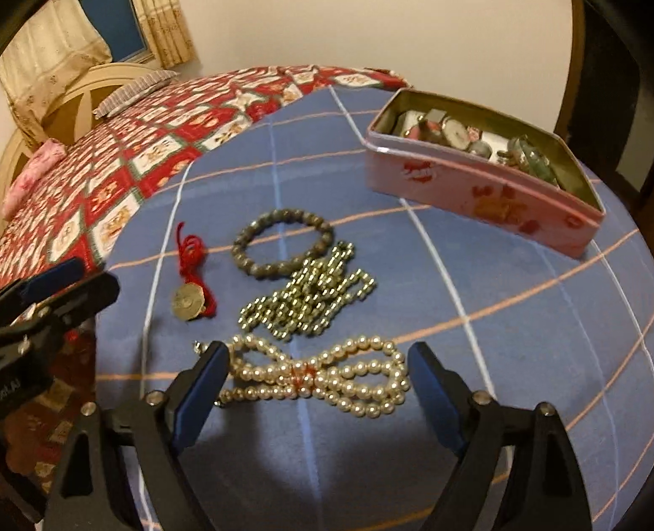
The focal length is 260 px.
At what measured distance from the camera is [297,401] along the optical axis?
0.107 m

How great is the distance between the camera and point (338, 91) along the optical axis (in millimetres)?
313

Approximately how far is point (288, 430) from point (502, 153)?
0.282 meters

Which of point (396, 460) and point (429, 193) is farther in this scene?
point (429, 193)

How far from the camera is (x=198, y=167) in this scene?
0.225 meters

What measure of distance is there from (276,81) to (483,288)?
1.658 ft

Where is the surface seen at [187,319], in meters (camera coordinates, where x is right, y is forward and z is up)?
(-0.082, 0.134, -0.031)

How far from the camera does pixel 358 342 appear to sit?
0.395 feet

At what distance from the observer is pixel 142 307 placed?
0.135m

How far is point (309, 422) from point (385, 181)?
160mm

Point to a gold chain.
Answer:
(306, 297)

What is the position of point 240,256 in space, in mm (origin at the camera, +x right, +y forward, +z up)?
(-54, 156, 6)

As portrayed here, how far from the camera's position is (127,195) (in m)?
0.247

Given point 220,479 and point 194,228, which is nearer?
point 220,479

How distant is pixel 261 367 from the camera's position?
0.115m

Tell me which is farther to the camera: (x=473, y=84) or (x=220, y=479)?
(x=473, y=84)

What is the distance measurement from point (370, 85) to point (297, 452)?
525 mm

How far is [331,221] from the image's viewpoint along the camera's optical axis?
17.3cm

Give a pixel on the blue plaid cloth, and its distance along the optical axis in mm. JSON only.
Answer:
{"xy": [446, 326], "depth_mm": 121}
